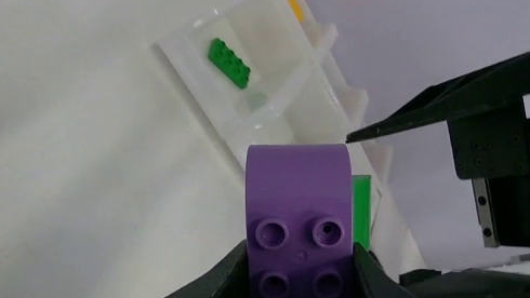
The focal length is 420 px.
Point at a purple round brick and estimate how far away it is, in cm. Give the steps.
Position in the image: (296, 191)
Edges: (247, 236), (353, 236)
Apparent size = 353 - 247 = 106 px
True size ≈ 3.1 cm
Depth = focal length · true size / apparent size = 420 · 3.1 / 106 = 12.3 cm
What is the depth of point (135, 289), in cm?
36.9
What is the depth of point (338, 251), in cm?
12.4
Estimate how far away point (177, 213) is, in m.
0.426
